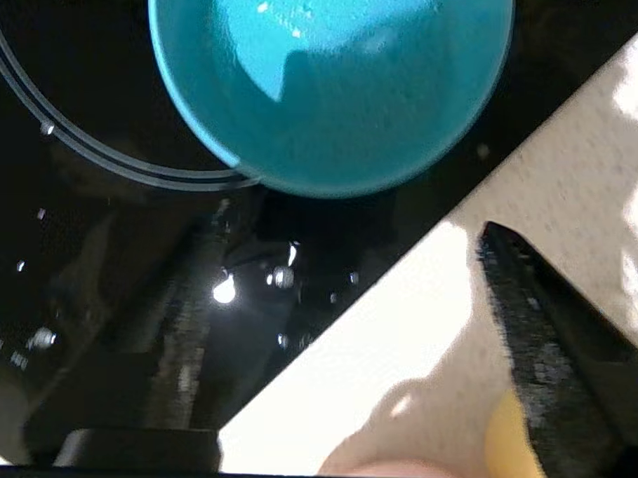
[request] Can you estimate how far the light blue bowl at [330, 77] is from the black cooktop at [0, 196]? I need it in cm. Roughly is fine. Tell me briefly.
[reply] ~16 centimeters
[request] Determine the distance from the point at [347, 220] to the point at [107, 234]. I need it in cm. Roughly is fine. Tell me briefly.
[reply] Just about 11 centimeters.
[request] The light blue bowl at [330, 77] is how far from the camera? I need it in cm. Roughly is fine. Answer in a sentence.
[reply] That's 19 centimeters.
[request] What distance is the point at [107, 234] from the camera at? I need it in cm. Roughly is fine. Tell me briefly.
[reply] Approximately 21 centimeters.
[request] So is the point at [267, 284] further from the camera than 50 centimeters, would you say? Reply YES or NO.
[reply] NO
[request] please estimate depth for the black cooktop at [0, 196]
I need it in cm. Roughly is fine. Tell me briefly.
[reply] Estimated at 20 centimeters.
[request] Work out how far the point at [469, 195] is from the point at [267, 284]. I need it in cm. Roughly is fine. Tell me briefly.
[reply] About 10 centimeters.
